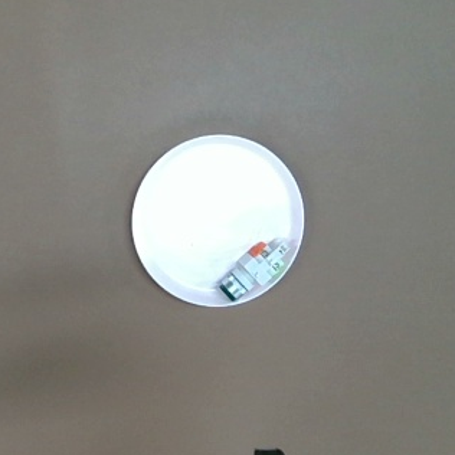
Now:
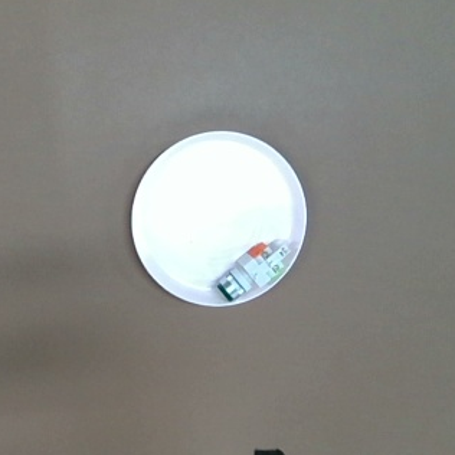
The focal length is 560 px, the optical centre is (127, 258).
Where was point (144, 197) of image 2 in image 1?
[143, 203]
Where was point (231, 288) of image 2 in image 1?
[233, 288]
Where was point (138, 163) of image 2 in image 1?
[136, 170]
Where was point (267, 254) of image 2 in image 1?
[266, 252]
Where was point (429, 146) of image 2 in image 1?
[423, 138]
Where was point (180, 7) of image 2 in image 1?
[169, 17]
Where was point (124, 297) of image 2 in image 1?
[129, 302]
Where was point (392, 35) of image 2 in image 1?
[379, 31]
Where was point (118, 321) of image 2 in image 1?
[125, 326]
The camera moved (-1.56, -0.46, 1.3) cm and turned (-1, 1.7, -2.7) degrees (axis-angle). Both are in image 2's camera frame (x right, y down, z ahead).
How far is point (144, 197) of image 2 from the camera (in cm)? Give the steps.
In image 1: (143, 203)
Lens distortion: small
With the camera's turn undone = (143, 203) rotated by (1, -1.7, 2.7) degrees = (129, 194)
Disparity in x = 129 - 144 = -15 px
Pixels from centre = 129 - 127 = 2 px
Depth = (focal length × move right - pixels from centre × move ahead) / disparity = (560 × (-1.56) - 2 × 1.3) / (-15) = (-873.6 - 2.6) / (-15) = -876.2 / (-15) = 58.4 cm
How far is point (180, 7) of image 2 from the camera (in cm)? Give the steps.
In image 1: (169, 17)
Lens distortion: small
With the camera's turn undone = (169, 17) rotated by (1, -1.7, 2.7) degrees = (164, 8)
Disparity in x = 164 - 180 = -16 px
Pixels from centre = 164 - 127 = 37 px
Depth = (focal length × move right - pixels from centre × move ahead) / disparity = (560 × (-1.56) - 37 × 1.3) / (-16) = (-873.6 - 48.1) / (-16) = -921.7 / (-16) = 57.6 cm
